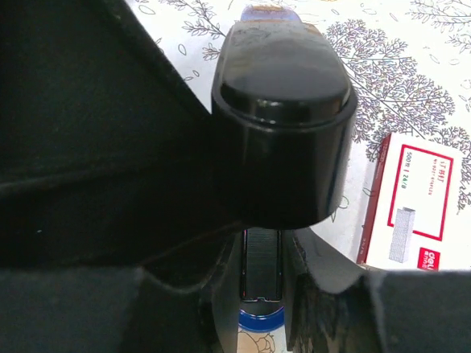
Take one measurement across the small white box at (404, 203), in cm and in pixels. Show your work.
Actual size ≈ 3.9 cm
Edges: (371, 197), (453, 214)
Size in pixels = √((453 − 371)² + (214 − 197)²) = 84 px
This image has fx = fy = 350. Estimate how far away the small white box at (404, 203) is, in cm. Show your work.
Distance from the camera = focal length × actual size ÷ size in pixels = 350 × 3.9 ÷ 84 = 16.2 cm
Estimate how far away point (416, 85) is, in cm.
20.1
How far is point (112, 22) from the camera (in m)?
0.06
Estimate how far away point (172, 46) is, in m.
0.20
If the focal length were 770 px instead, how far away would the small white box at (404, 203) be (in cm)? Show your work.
Distance from the camera = focal length × actual size ÷ size in pixels = 770 × 3.9 ÷ 84 = 35.8 cm
